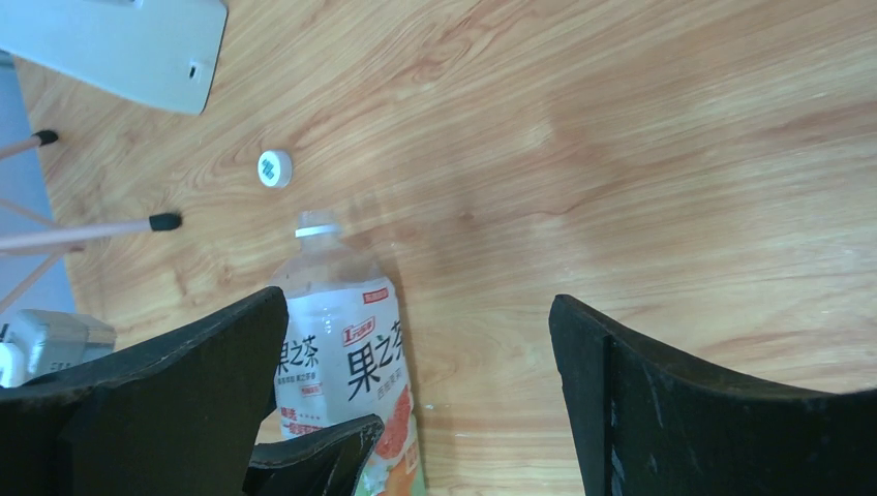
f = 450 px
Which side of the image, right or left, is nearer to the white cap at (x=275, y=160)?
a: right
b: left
b
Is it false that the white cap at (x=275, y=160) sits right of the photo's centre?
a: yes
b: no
a
